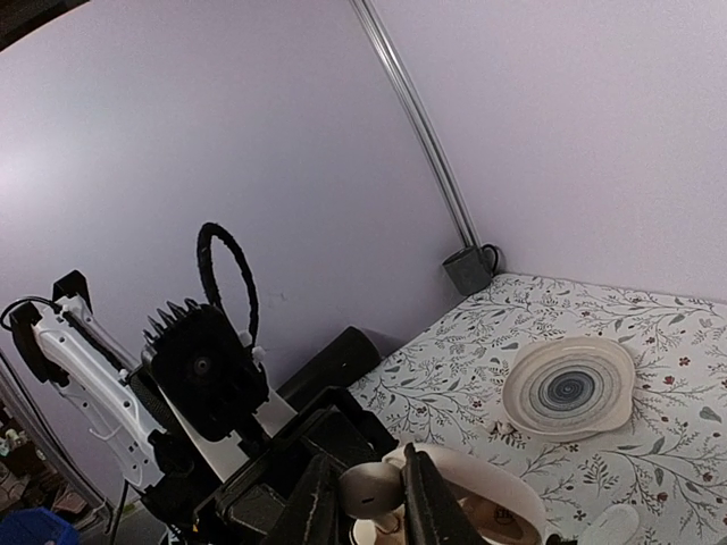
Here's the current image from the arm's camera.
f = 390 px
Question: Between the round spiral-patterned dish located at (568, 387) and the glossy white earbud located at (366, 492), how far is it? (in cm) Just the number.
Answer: 48

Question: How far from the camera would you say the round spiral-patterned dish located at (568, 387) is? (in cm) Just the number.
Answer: 45

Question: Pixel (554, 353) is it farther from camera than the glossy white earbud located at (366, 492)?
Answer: yes

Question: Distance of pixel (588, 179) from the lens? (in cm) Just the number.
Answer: 55

